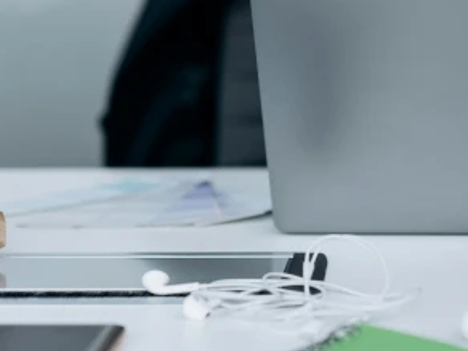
- How far back from the lens is the white earphone wire? Answer in m.
- around 1.1 m
- Please report the distance between the lens and the surface at 463,84. Answer in m.
- around 1.2 m
- Where along the depth axis is the surface at 438,231, counting from the camera? Answer in m.
- around 1.3 m
